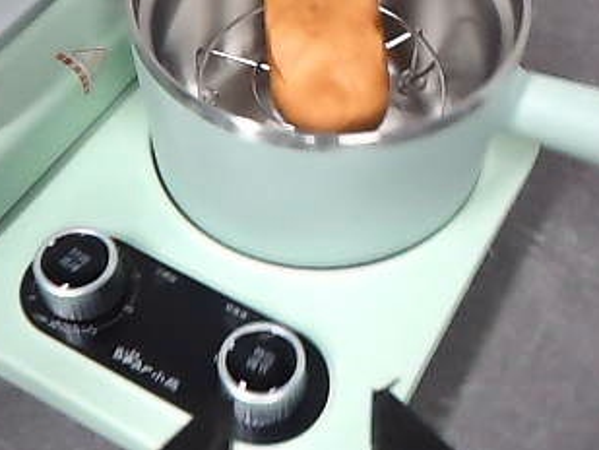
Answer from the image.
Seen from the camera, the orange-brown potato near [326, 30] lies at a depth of 33.6cm.
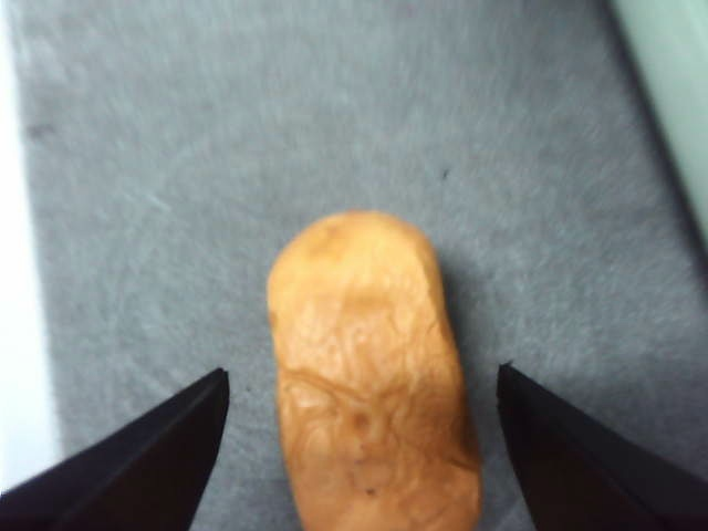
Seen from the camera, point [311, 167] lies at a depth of 17.8cm.
